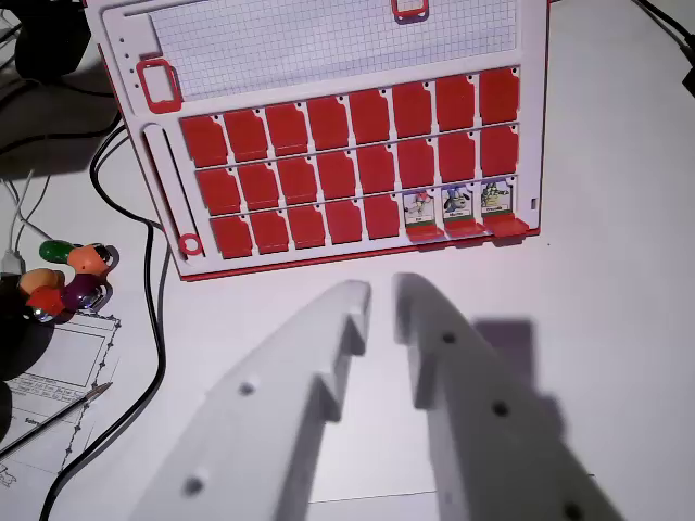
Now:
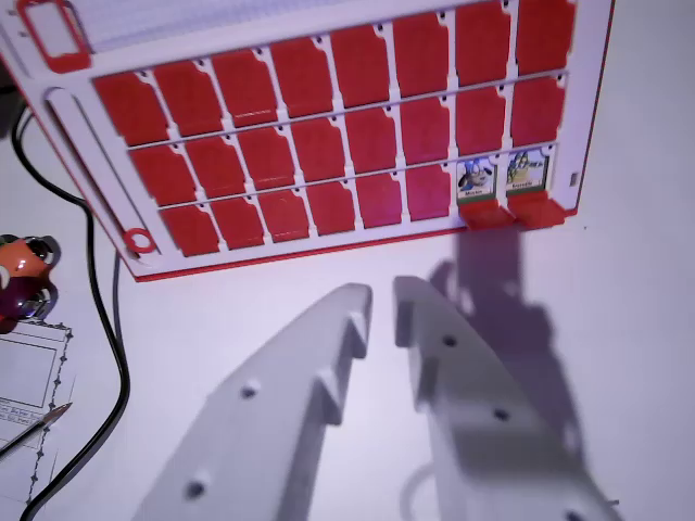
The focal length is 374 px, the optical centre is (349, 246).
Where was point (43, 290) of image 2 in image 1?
[102, 286]
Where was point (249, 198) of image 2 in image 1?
[280, 211]
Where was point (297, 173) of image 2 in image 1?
[318, 192]
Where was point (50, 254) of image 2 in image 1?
[111, 258]
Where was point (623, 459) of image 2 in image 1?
[594, 439]
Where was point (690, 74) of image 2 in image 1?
[628, 132]
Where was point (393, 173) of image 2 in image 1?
[392, 194]
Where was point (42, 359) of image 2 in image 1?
[91, 345]
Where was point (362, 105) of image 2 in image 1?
[369, 143]
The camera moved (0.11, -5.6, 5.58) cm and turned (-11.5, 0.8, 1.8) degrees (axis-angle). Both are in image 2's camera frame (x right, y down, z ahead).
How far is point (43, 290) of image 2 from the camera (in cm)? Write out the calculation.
Match in image 1: (102, 286)
Lens distortion: small
With the camera's turn undone = (102, 286) rotated by (11.5, -0.8, -1.8) degrees = (95, 219)
Parallax in y = 219 - 290 = -71 px
Pixels from centre = 219 - 246 = -27 px
Depth = (focal length · move down - pixels from centre · move ahead) / parallax = (374 · (-5.6) - (-27) · 5.58) / (-71) = (-2094.4 - (-150.66)) / (-71) = -1943.74 / (-71) = 27.4 cm
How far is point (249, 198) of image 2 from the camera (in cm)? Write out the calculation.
Match in image 1: (280, 211)
Lens distortion: small
With the camera's turn undone = (280, 211) rotated by (11.5, -0.8, -1.8) degrees = (269, 135)
Parallax in y = 135 - 198 = -63 px
Pixels from centre = 135 - 246 = -111 px
Depth = (focal length · move down - pixels from centre · move ahead) / parallax = (374 · (-5.6) - (-111) · 5.58) / (-63) = (-2094.4 - (-619.38)) / (-63) = -1475.02 / (-63) = 23.4 cm
